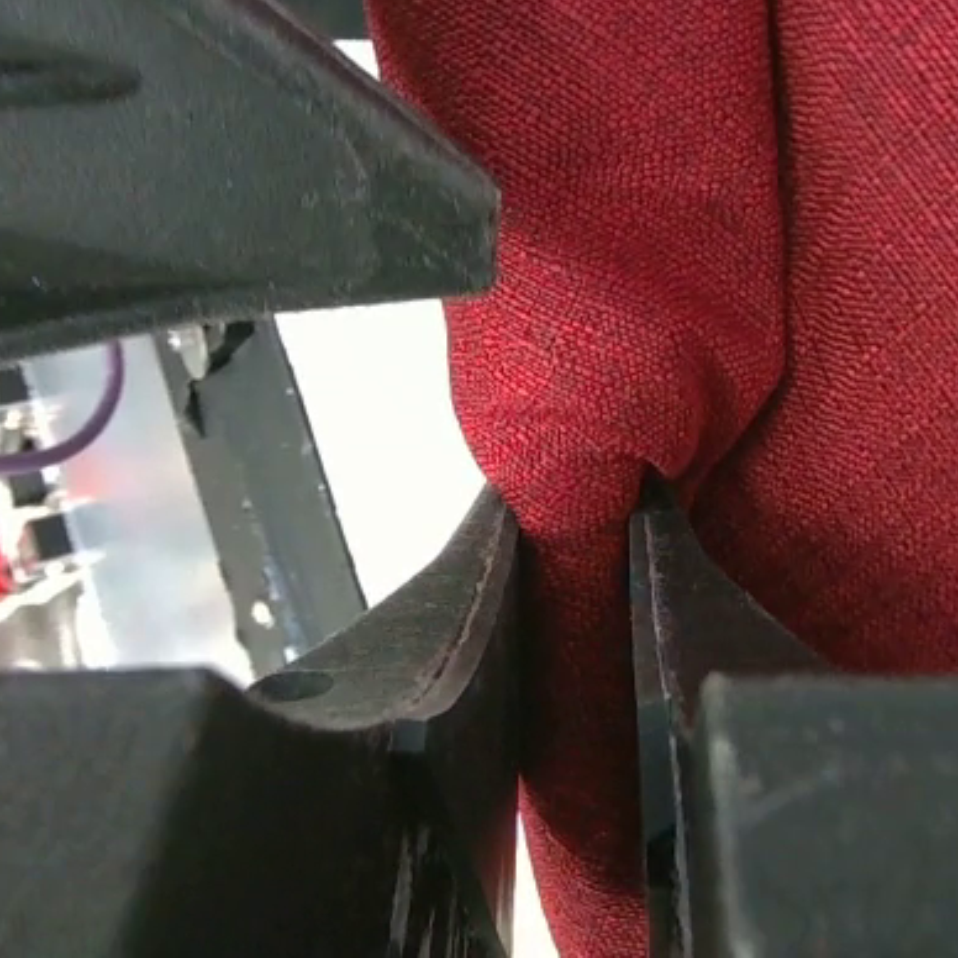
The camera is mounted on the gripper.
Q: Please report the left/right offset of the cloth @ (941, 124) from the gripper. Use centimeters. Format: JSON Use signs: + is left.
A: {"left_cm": -4.0}
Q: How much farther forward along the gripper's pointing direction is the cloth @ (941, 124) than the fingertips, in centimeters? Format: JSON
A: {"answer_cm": 0.5}
